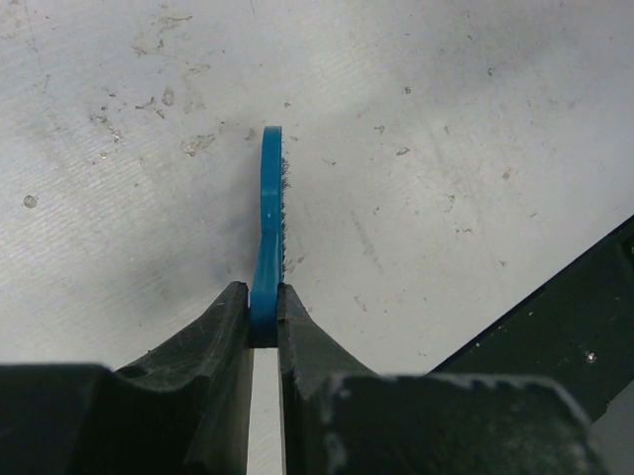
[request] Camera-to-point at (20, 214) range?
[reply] 22.5 centimetres
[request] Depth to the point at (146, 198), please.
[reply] 25.1 centimetres
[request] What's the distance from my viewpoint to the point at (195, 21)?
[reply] 26.0 centimetres
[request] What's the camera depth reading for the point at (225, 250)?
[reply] 27.0 centimetres
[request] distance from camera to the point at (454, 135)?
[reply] 33.6 centimetres
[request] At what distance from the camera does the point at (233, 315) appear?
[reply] 11.0 centimetres
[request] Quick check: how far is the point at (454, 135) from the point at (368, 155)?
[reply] 7.6 centimetres
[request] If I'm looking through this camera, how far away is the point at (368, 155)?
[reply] 30.8 centimetres
